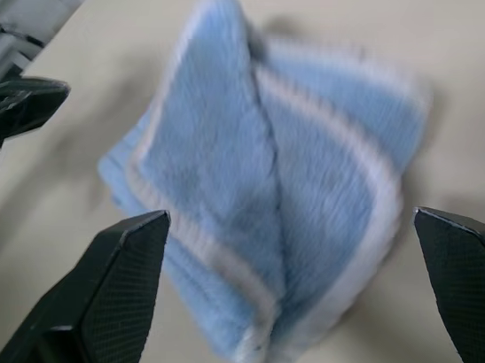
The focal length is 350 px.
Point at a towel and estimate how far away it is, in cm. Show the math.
Pixel: (274, 146)
Opposite edges: (184, 302), (342, 51)
Apparent span = sqrt((342 - 184)^2 + (302 - 51)^2) = 297 px
True span ≈ 12.2 cm
Depth = focal length * true span / apparent span = 350 * 12.2 / 297 = 14.4 cm
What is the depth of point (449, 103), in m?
0.123
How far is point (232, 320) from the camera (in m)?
0.113
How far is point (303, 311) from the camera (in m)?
0.117
